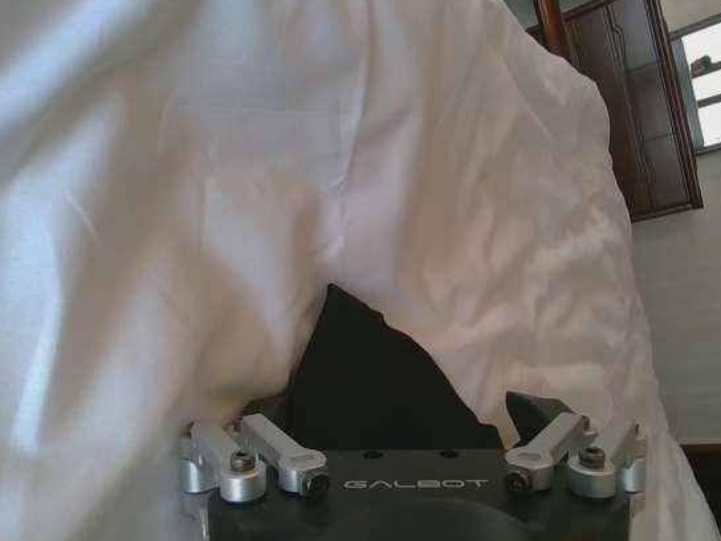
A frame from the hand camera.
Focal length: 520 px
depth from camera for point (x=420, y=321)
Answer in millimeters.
277
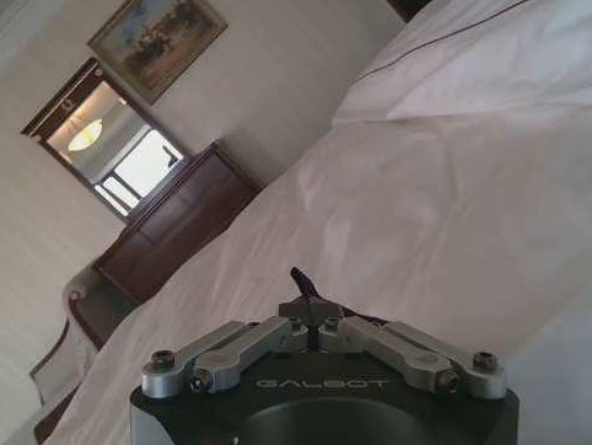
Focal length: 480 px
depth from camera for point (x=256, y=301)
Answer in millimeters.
748
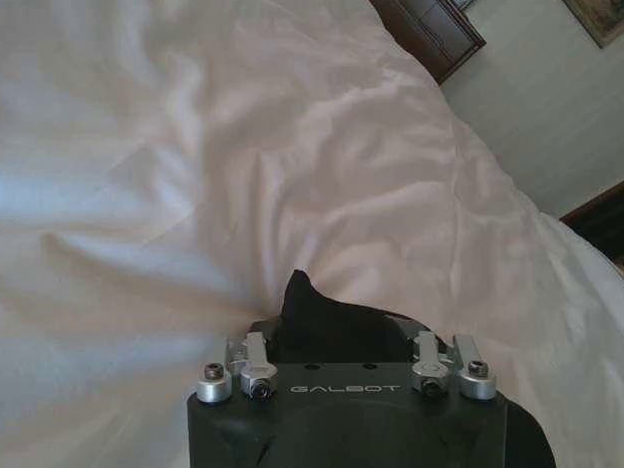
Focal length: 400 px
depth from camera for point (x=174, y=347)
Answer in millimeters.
147
